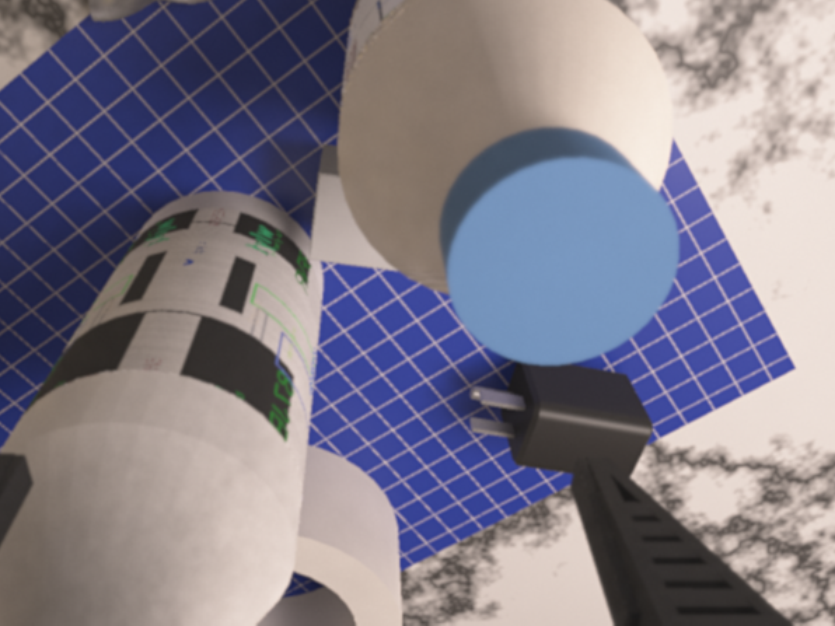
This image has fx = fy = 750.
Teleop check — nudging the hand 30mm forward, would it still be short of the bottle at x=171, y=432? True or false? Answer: false
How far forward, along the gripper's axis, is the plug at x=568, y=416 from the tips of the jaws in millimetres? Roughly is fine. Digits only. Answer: 100
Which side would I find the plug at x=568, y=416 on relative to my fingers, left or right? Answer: right
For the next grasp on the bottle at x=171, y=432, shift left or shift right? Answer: left
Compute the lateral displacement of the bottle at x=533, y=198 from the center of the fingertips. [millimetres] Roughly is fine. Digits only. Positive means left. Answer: -32
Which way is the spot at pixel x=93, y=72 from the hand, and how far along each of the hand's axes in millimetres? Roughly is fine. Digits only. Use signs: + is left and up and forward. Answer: [73, 35, 136]
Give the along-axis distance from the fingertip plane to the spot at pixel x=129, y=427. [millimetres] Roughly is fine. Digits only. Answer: 13
